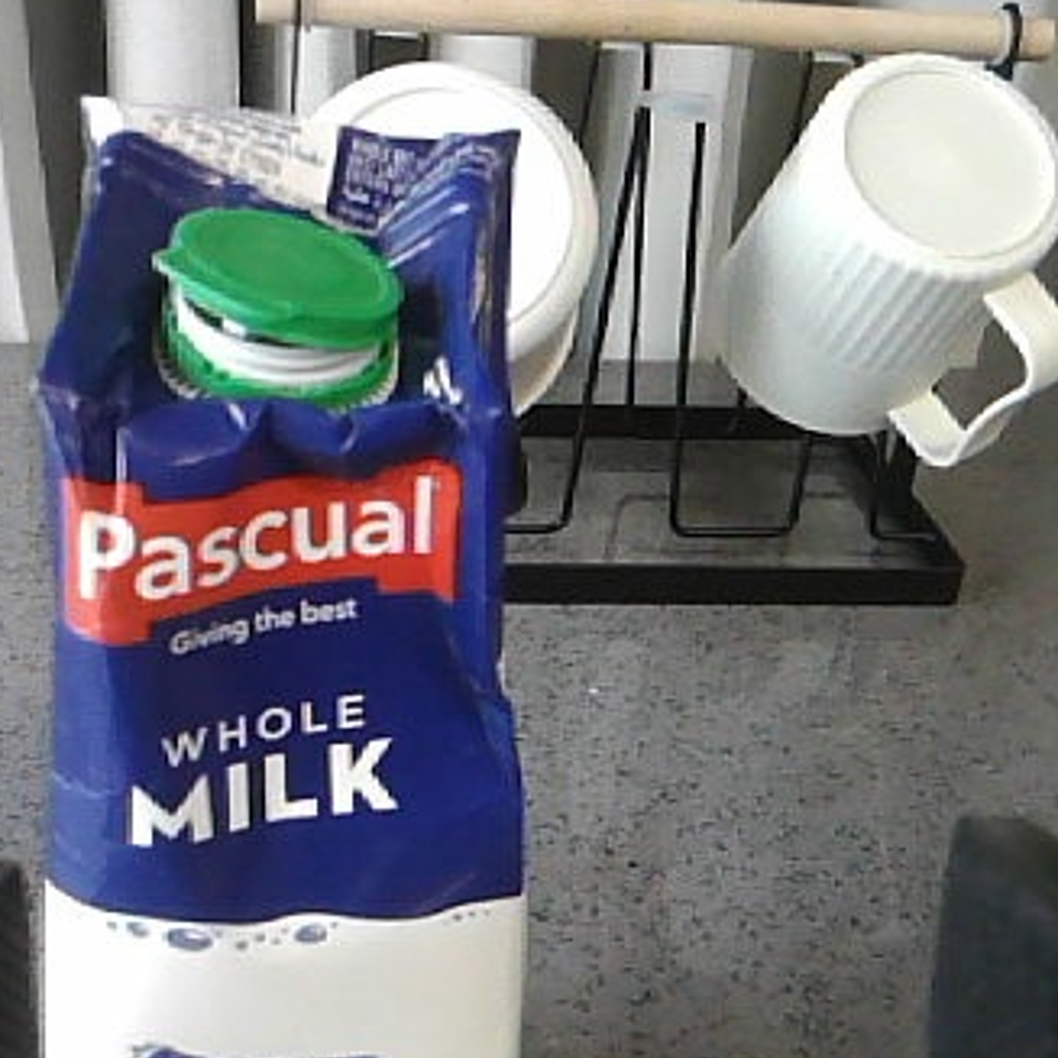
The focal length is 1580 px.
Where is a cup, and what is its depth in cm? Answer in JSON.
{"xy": [914, 208], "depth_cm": 43.4}
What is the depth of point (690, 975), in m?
0.363
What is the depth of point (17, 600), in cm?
48.4
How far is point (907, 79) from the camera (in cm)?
44.7
